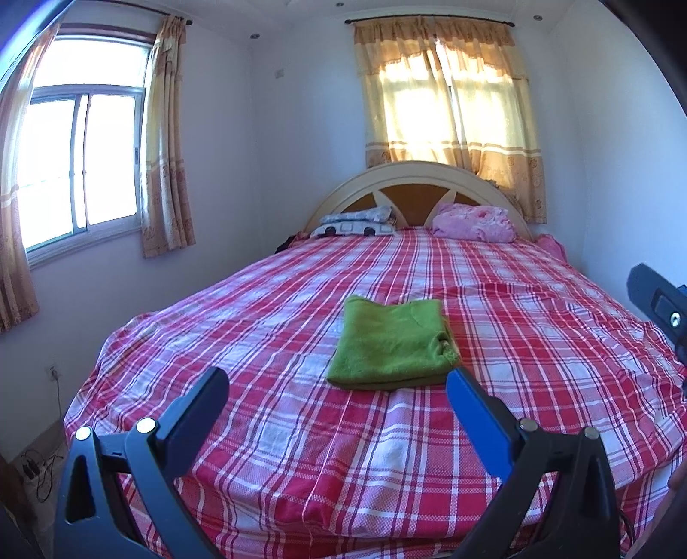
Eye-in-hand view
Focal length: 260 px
depth reading for the green garment at [393, 341] (centimeters): 42
real distance the spot at pixel [348, 257] to the spot at pixel [427, 140] (centimeters): 134
the spot at pixel [382, 148] distance from viewpoint (centimeters): 184
nearer to lens (the spot at pixel [425, 257] / the spot at pixel [233, 462]): spot at pixel [233, 462]
the spot at pixel [427, 140] z distance from camera (centimeters): 172
